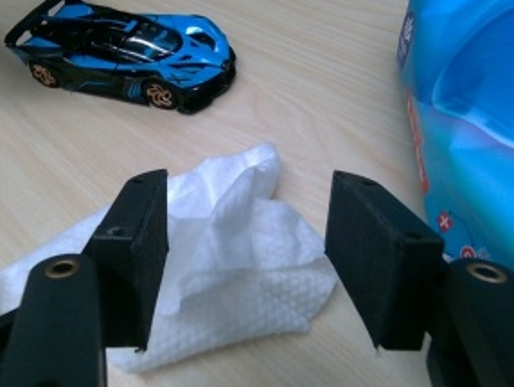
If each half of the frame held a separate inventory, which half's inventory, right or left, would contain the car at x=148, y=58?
Left
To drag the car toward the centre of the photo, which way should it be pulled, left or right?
Right
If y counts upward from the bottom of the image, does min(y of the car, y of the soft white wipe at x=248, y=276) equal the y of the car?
No
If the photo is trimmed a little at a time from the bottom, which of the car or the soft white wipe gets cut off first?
The soft white wipe
